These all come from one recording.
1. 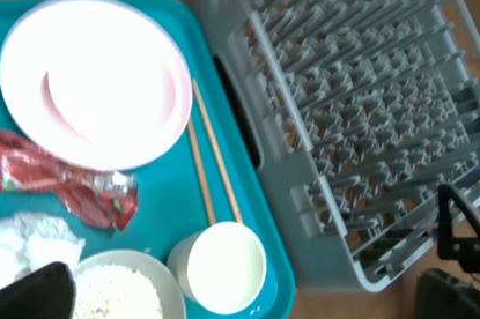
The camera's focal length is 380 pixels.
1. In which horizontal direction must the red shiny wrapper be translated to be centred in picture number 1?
Right
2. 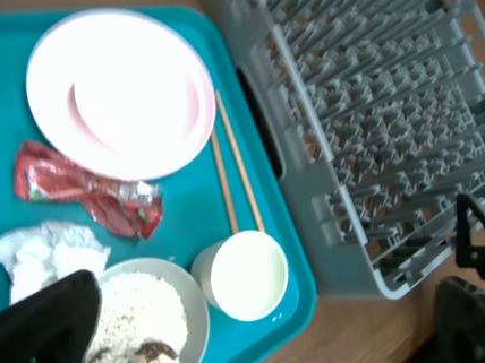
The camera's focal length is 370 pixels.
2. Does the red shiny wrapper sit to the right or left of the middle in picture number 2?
Left
